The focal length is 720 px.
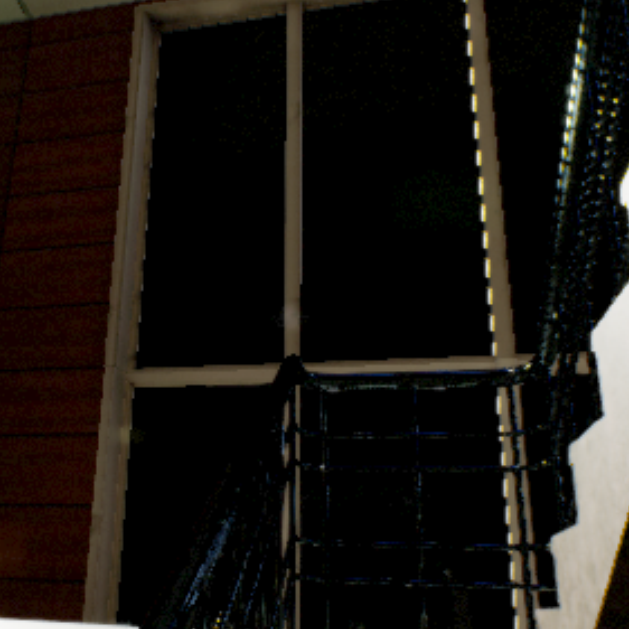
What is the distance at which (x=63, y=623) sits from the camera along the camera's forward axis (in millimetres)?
4083

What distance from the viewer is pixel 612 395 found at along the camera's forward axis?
1428 mm

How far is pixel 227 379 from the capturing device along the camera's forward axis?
503cm

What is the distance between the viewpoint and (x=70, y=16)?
6.29 metres

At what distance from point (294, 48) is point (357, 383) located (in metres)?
4.15

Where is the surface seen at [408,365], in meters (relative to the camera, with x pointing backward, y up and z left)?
(-4.96, -0.37, -0.59)

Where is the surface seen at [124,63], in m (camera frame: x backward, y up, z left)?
(-6.02, 2.06, 1.63)

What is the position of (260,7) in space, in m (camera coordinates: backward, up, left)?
(-6.26, 2.52, 0.51)

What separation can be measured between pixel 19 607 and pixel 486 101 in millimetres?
4858

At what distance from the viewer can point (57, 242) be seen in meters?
5.42

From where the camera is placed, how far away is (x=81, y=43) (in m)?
6.16

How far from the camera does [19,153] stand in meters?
5.79

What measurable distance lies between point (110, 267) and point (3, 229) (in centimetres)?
104

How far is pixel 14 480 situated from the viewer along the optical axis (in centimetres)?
469

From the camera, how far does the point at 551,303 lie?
2.30 metres
